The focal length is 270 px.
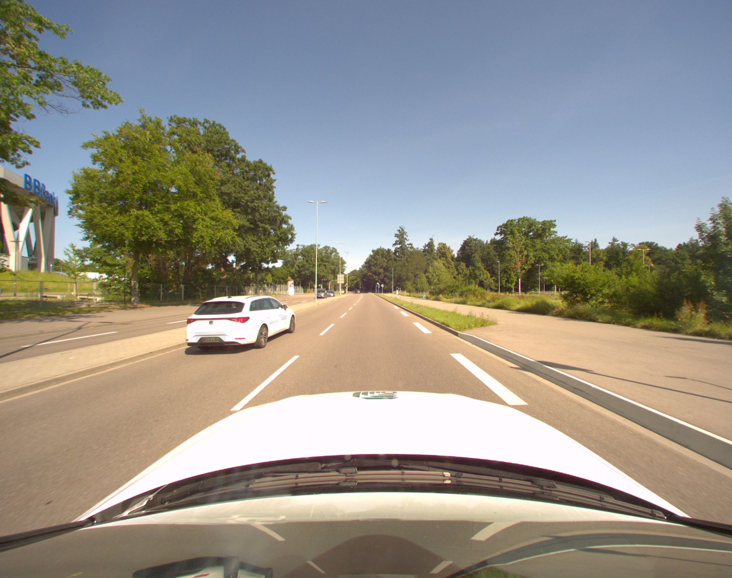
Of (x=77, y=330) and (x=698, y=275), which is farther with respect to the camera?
(x=77, y=330)

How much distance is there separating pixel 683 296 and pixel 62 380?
1796 cm

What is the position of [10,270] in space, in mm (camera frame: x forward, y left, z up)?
(22347, 29408, 1359)

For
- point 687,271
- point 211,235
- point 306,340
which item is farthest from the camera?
point 211,235

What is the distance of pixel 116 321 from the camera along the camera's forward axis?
1541 cm

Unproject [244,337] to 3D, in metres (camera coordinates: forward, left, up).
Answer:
(6.57, 3.02, -1.19)

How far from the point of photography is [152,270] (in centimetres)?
3520

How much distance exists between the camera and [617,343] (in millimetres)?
6756

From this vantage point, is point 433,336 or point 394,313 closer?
point 433,336

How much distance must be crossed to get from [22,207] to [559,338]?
25.9 metres

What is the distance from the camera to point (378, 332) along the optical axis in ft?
31.6

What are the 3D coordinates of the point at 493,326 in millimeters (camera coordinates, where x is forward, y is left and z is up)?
(9913, -4435, -1401)

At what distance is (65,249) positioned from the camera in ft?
107

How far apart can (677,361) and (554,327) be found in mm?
4840

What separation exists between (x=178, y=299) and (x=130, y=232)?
627 inches

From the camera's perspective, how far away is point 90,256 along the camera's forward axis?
106 feet

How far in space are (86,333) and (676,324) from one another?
22274mm

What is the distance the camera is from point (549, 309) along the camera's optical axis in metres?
15.0

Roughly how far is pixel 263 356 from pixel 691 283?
14.5 metres

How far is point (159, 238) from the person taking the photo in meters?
20.8

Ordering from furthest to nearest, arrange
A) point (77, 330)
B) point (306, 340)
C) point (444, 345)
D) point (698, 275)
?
point (77, 330), point (698, 275), point (306, 340), point (444, 345)

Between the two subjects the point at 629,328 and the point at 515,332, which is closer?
the point at 515,332

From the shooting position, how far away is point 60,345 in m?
8.73
